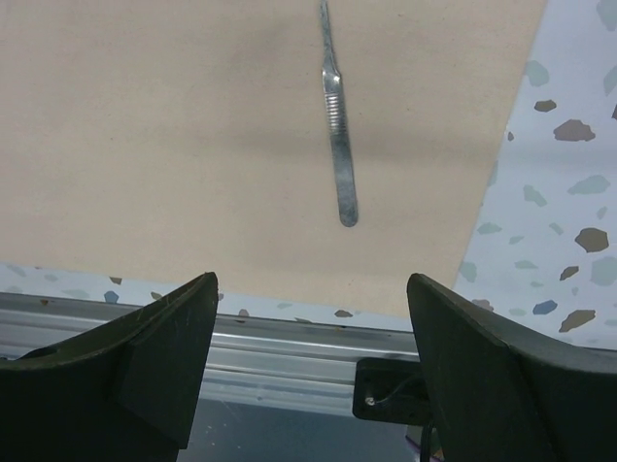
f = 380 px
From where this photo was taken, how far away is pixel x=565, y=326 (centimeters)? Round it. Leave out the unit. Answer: 27
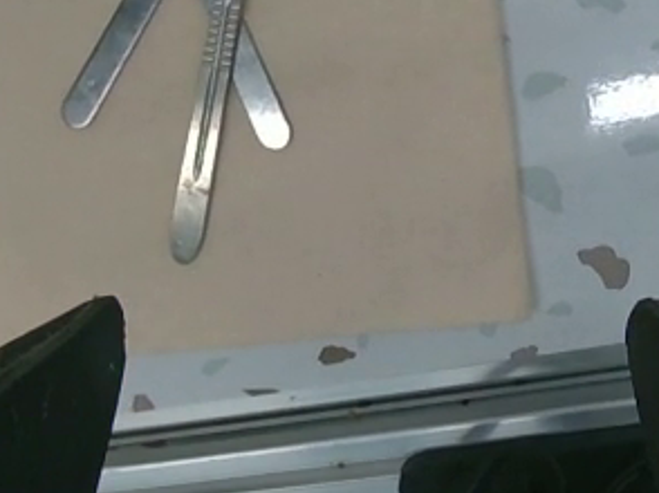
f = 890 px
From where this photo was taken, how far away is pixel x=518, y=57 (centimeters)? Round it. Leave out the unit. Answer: 27
